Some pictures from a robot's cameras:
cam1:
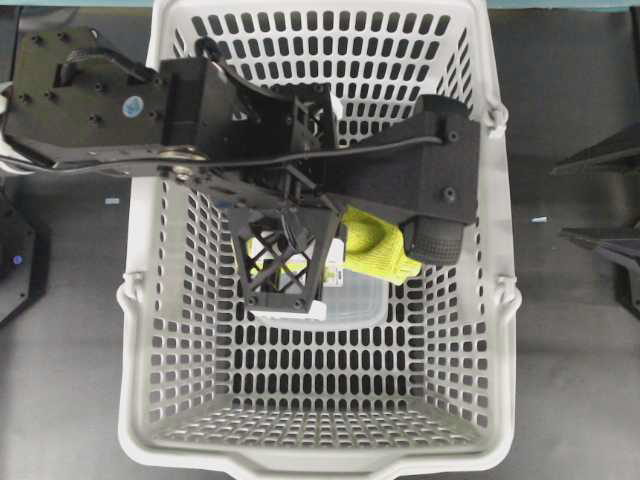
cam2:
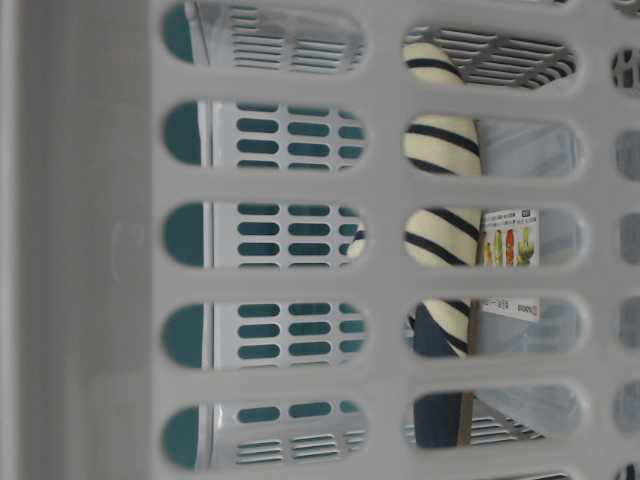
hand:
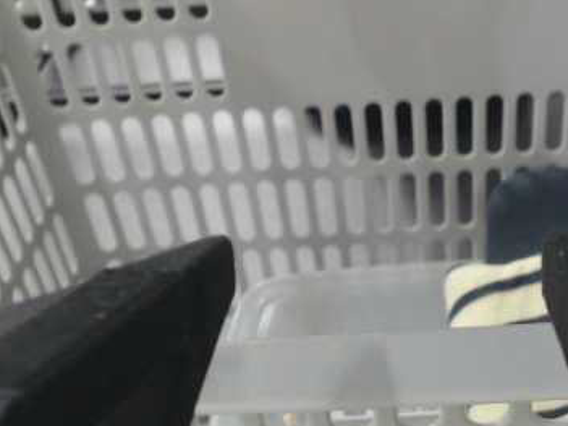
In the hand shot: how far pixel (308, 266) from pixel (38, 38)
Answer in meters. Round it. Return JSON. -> {"result_m": 0.17}
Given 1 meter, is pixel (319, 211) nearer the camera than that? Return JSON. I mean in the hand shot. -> {"result": true}
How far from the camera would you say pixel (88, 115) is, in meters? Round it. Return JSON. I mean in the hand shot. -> {"result_m": 0.52}
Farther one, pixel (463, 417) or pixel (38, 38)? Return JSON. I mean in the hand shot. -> {"result": "pixel (38, 38)"}
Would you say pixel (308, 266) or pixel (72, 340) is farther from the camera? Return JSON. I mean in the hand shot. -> {"result": "pixel (308, 266)"}
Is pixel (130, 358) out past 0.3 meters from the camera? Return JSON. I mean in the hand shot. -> {"result": false}
